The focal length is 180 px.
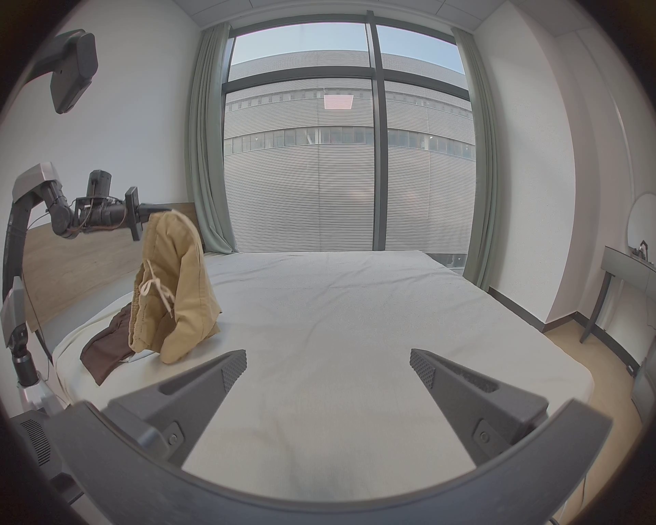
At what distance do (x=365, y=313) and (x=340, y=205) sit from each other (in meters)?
1.112

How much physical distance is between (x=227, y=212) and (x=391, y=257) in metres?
1.381

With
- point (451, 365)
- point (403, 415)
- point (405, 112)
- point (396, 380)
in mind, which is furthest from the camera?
point (405, 112)

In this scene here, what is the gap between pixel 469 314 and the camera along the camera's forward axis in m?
0.537

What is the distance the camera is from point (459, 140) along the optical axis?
1169mm

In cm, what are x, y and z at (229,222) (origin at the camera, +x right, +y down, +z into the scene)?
(-84.8, -35.4, 139.8)

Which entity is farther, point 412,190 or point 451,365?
point 412,190

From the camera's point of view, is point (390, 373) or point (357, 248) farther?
point (357, 248)

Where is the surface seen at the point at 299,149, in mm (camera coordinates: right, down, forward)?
(-230, -962, 1339)

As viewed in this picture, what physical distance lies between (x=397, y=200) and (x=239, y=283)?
4.334ft

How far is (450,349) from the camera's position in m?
0.399

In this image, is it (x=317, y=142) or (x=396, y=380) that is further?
(x=317, y=142)

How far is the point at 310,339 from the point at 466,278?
5.558 feet

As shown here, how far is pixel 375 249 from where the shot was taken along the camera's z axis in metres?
1.523

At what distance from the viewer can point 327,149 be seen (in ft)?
4.412

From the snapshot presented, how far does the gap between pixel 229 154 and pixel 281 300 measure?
57.52 inches

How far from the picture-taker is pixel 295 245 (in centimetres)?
157.5

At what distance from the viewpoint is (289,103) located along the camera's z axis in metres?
1.206

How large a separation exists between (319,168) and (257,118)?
2.460ft

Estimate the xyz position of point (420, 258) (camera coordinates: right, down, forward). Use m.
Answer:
(0.692, -0.033, 1.220)

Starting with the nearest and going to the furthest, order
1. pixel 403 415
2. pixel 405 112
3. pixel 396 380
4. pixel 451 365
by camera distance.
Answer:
pixel 451 365
pixel 403 415
pixel 396 380
pixel 405 112

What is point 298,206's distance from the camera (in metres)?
1.481

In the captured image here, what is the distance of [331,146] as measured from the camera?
133.8 cm
